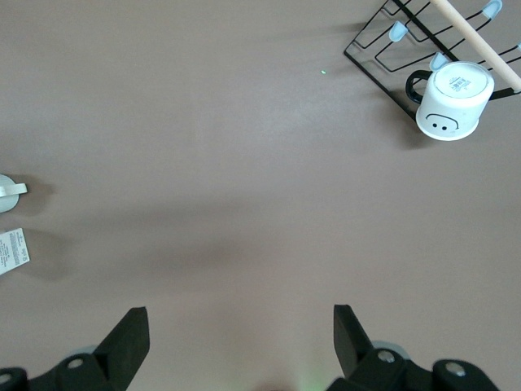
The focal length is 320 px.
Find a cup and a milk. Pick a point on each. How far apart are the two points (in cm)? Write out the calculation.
Cup: at (9, 191), depth: about 56.6 cm
Milk: at (12, 248), depth: about 62.1 cm
Offset in the image plane: about 11.9 cm
Depth offset = 62.1 - 56.6 = 5.5 cm
Total distance = sqrt(offset in the image plane^2 + depth offset^2) = sqrt(11.9^2 + 5.5^2) = 13.1 cm
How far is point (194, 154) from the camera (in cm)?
61.3
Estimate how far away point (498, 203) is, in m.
0.631
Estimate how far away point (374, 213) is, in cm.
63.3
